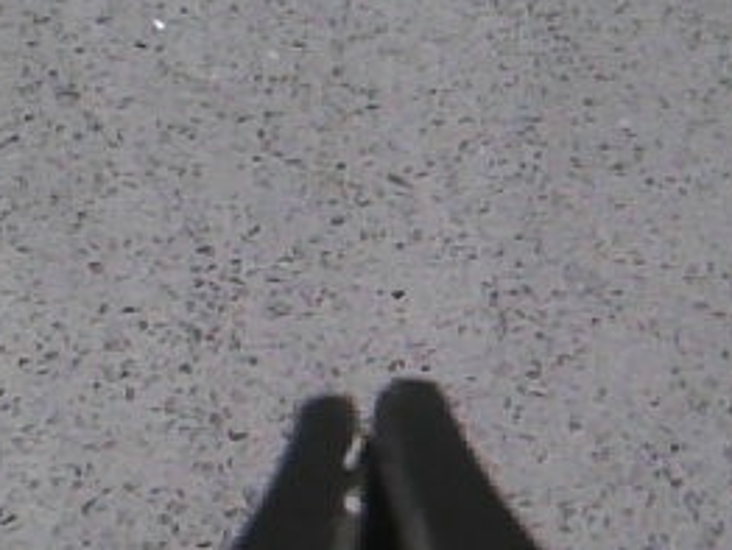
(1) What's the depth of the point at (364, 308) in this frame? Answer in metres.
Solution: Approximately 0.305 m
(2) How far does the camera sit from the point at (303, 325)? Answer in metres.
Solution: Approximately 0.302 m
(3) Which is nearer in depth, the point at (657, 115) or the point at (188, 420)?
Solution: The point at (188, 420)
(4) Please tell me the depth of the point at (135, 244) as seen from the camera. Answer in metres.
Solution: Approximately 0.311 m
